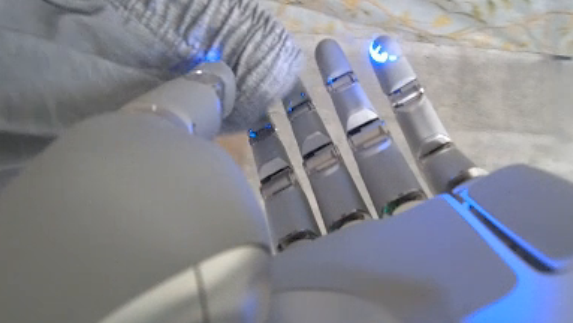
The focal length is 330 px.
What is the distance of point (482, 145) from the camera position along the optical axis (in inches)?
29.21

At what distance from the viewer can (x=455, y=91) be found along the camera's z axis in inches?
29.81

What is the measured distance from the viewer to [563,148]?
71.5 centimetres

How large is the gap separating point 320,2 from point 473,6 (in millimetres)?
293

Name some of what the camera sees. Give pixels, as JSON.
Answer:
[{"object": "gathered waistband", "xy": [244, 42]}]

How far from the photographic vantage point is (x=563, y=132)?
0.72 metres

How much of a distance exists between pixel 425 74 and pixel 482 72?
0.448 ft

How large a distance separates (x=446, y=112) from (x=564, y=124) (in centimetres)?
27.7

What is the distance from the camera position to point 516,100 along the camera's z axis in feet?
2.41

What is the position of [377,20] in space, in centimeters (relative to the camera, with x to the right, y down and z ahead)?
(19.6, -27.8, 68.2)

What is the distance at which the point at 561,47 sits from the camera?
2.184 feet

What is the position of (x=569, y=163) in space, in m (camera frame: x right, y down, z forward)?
(0.660, 0.006, 0.710)

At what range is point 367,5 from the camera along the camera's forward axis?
63.5 centimetres

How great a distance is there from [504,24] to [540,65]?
20.4 cm

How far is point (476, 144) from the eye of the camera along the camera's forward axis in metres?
0.74
